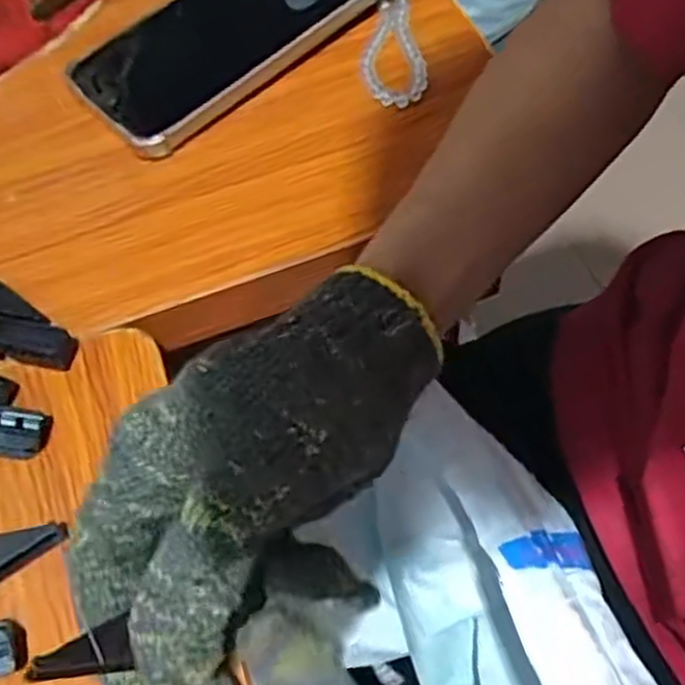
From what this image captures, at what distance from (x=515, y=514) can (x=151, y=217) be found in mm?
209

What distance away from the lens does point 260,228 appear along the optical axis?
357 mm

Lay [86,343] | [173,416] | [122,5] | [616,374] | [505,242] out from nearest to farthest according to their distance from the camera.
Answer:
[173,416]
[505,242]
[86,343]
[616,374]
[122,5]

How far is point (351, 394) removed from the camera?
9.10 inches

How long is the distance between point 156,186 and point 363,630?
0.904 feet

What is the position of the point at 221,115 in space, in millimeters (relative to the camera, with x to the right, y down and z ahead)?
(-60, -112, 391)

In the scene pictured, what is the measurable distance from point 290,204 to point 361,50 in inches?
4.29

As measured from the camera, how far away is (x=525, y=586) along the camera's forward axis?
0.907 ft

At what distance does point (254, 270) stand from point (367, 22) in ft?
0.55

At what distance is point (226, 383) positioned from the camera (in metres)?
0.23

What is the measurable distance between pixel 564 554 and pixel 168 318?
0.19 m

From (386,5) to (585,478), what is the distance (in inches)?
10.40

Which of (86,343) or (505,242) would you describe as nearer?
(505,242)

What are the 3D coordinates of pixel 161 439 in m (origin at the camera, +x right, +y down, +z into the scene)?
(-0.053, 0.028, 0.232)

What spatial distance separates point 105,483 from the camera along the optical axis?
9.30 inches

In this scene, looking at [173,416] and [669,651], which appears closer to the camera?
[173,416]

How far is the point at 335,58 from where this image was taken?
41.1cm

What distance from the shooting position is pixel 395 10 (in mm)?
415

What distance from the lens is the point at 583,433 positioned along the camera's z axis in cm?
37.7

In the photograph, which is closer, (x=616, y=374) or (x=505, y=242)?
(x=505, y=242)

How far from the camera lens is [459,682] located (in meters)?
0.45

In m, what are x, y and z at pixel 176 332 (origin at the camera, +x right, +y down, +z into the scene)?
(-0.075, -0.005, 0.353)

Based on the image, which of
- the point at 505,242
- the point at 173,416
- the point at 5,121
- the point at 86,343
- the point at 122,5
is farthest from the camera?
the point at 122,5
